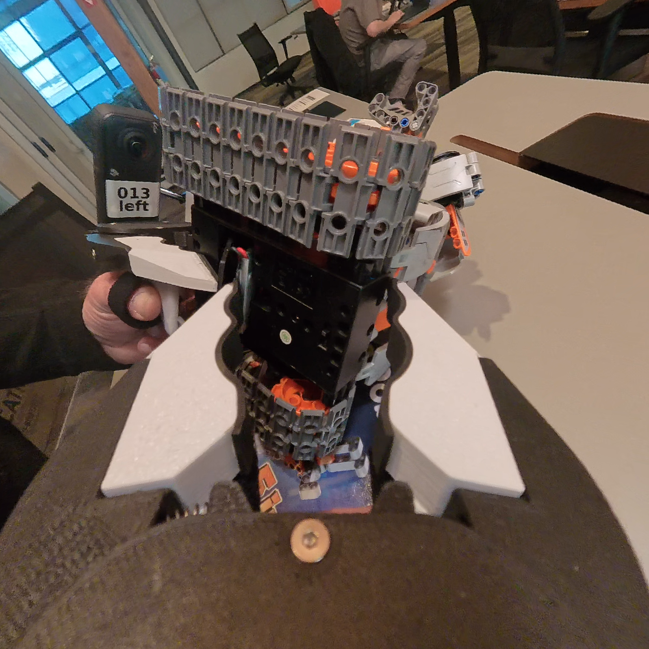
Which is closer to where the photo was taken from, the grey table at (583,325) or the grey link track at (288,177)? The grey link track.
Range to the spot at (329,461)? 193 millimeters.
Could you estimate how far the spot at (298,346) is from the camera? 145 millimeters.
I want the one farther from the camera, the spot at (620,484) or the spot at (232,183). The spot at (620,484).
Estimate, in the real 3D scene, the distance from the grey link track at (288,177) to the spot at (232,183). 30 millimeters.
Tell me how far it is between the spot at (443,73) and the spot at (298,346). 4205 millimeters.
